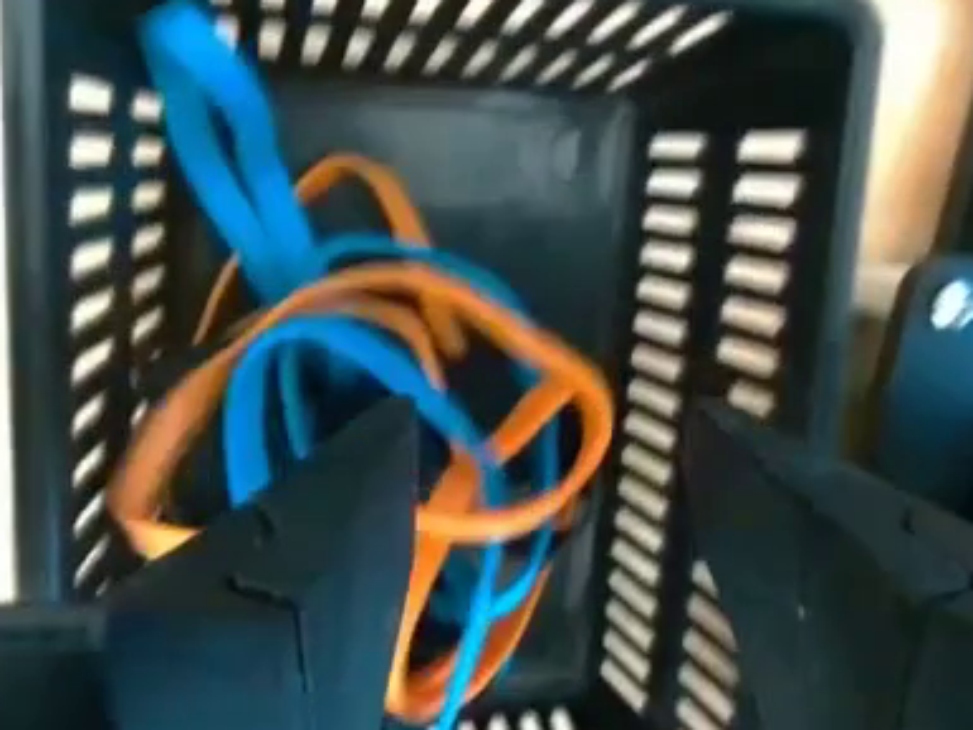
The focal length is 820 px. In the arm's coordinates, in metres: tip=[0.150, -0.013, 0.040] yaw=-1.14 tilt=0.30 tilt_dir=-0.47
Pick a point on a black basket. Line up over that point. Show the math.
Black basket: pixel (438, 18)
Going straight down, the gripper lands at: (512, 380)
Gap right in the image ≈ -0.012 m
Gap up in the image ≈ 0.056 m
Image right, in the arm's axes = (cos(yaw), sin(yaw)) = (cos(-1.14), sin(-1.14)) = (0.418, -0.909)
Image up, in the arm's axes = (-sin(yaw), cos(yaw)) = (0.909, 0.418)
Move = gap right × image right + gap up × image up = -0.012 × (0.418, -0.909) + 0.056 × (0.909, 0.418) = (0.046, 0.034) m
New position = tip + move = (0.150, -0.013) + (0.046, 0.034) = (0.196, 0.021) m
Length of the move = √(0.046² + 0.034²) = 0.057 m
Already lined up (within 0.02 m)? 0.057 ≥ 0.02, so no
